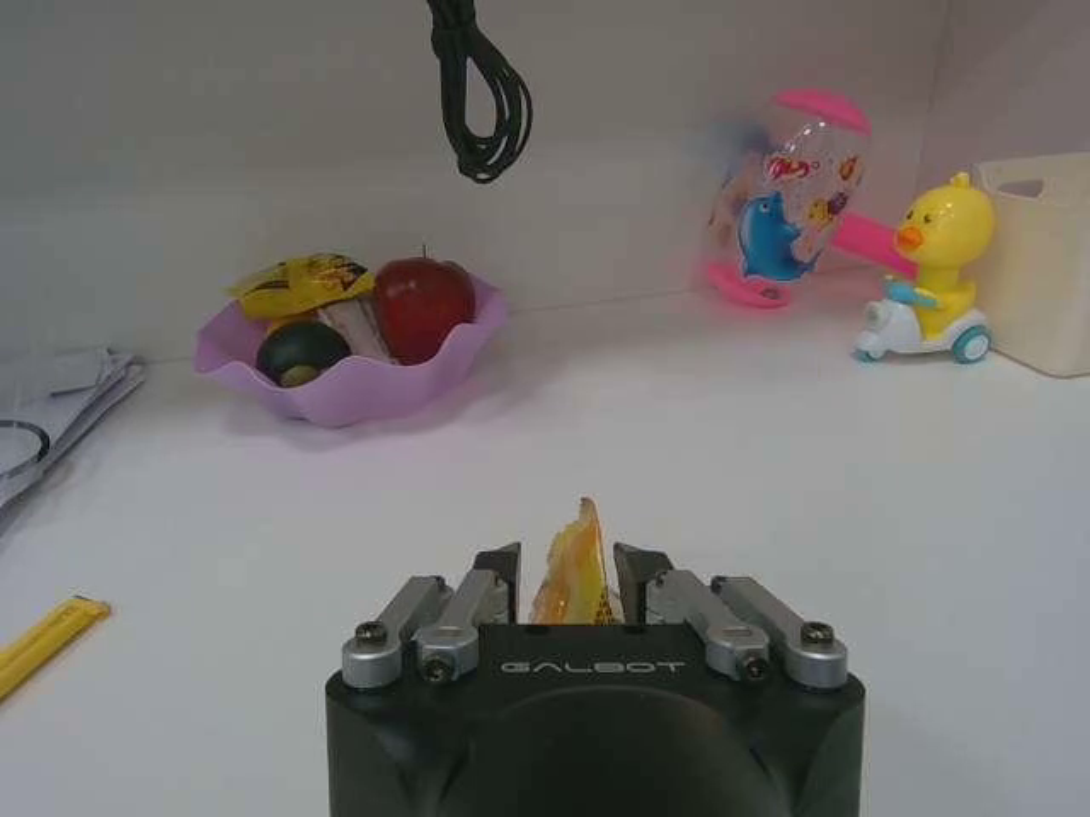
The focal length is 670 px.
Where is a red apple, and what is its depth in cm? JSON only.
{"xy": [421, 302], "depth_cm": 47.3}
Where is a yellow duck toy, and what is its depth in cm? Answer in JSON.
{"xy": [927, 271], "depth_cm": 44.8}
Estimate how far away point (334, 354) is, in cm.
43.9
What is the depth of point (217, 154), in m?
0.51
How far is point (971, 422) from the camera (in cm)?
39.5
